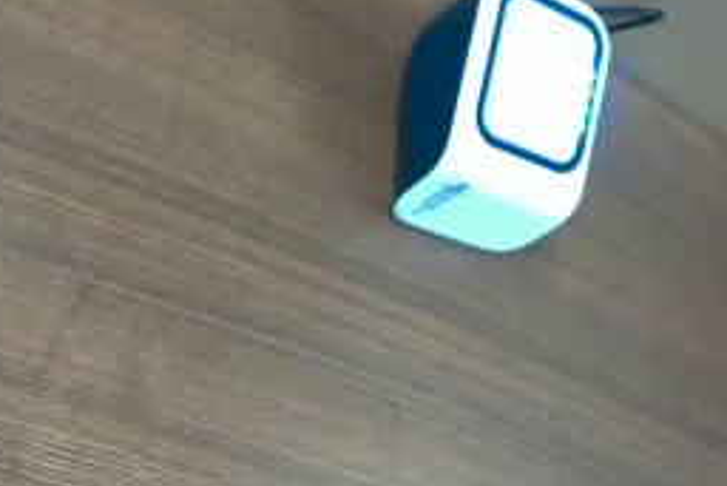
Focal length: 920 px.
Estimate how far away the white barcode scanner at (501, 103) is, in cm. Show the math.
Physical size ~ 10.5 cm
Opposite edges: (410, 62), (591, 144)
Apparent size = sqrt((591 - 410)**2 + (144 - 62)**2) = 199 px
Distance from the camera = focal length * physical size / apparent size = 920 * 10.5 / 199 = 48.5 cm
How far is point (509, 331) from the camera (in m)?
0.50
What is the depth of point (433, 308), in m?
0.48
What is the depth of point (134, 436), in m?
0.38
